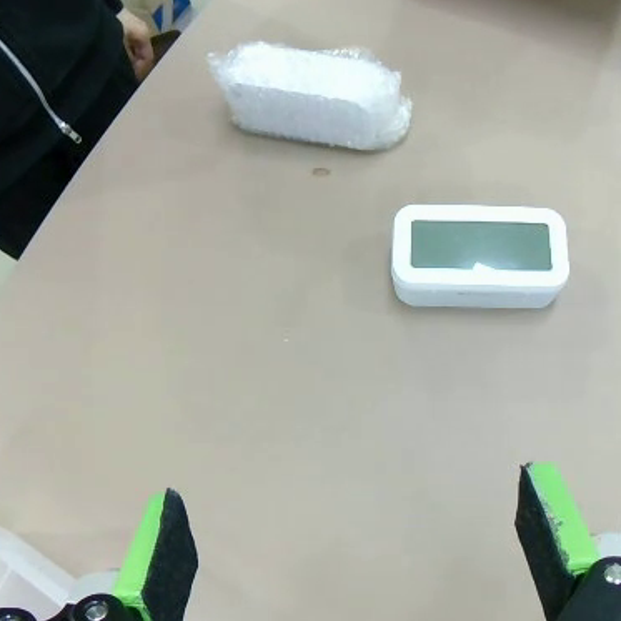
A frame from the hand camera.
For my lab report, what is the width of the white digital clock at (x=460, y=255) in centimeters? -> About 8 cm
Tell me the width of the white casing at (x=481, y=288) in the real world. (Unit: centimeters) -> About 8 cm
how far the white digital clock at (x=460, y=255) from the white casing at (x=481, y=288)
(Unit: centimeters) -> About 3 cm
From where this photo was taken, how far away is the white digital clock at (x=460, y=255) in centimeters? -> About 45 cm
